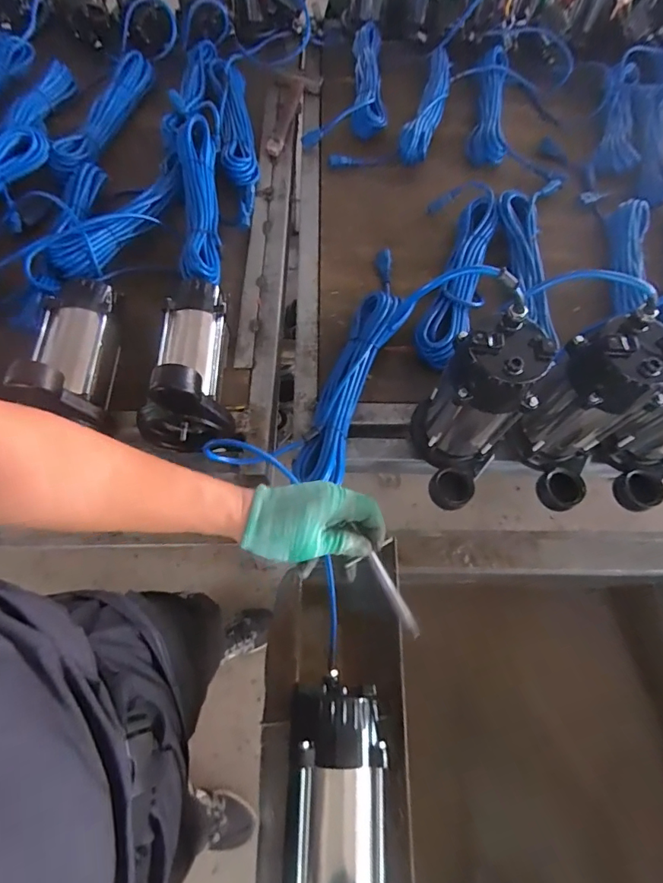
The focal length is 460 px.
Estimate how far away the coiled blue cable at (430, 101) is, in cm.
94.9
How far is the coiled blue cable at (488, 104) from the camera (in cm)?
97.0
